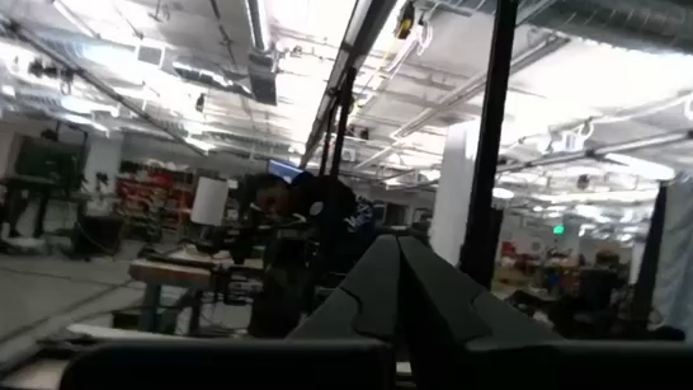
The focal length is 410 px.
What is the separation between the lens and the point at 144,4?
320.7 centimetres

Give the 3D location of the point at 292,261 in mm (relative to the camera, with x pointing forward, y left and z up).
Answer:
(708, 92, -113)

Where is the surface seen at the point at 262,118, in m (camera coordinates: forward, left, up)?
(4.552, 0.926, 0.840)

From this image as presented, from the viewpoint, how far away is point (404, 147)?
4477 millimetres

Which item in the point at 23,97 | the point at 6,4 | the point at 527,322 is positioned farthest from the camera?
the point at 23,97

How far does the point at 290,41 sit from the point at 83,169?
8.640 feet

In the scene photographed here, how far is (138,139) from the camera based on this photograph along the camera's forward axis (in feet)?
14.49

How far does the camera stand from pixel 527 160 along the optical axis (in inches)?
170.57

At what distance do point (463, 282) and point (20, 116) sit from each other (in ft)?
17.62

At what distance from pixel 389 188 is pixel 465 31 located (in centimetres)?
199.1

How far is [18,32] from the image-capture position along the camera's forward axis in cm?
356.7

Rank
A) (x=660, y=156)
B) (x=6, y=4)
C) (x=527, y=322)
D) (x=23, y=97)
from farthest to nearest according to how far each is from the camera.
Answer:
1. (x=23, y=97)
2. (x=660, y=156)
3. (x=6, y=4)
4. (x=527, y=322)

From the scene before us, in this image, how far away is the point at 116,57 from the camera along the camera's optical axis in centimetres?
389.0

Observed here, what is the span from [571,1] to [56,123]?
4.76 m

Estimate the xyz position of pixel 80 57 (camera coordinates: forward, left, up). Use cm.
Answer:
(390.8, 251.3, 129.8)

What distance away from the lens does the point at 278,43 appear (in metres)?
3.43

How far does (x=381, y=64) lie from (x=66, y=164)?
132.77 inches

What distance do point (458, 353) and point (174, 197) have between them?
15.171ft

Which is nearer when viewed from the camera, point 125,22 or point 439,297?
point 439,297

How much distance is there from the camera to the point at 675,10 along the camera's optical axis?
1.66 meters

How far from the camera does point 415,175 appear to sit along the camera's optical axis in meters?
4.47

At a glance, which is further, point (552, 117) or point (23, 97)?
point (23, 97)
